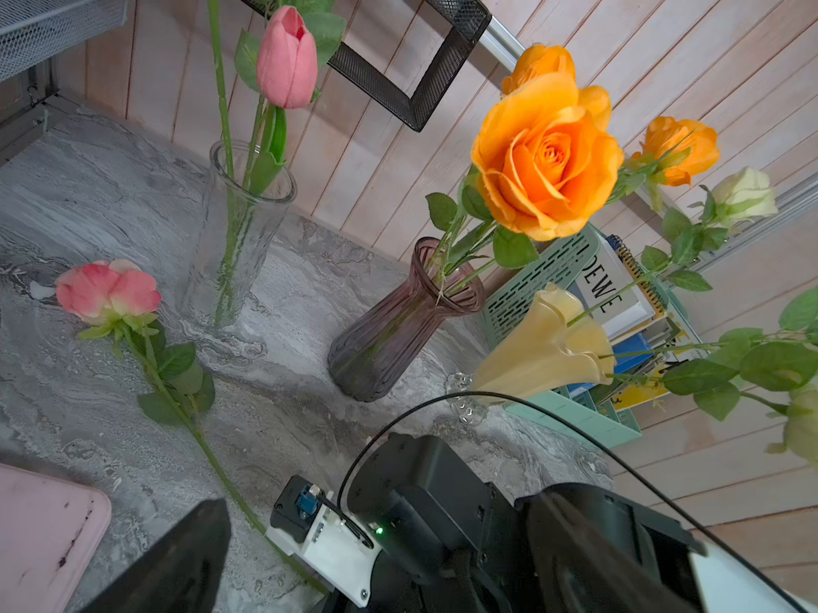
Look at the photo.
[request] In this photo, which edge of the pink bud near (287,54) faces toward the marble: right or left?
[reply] left
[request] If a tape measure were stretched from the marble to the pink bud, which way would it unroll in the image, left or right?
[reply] right
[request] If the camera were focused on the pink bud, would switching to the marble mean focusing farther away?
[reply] yes
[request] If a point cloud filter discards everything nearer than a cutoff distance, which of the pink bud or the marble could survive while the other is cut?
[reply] the marble
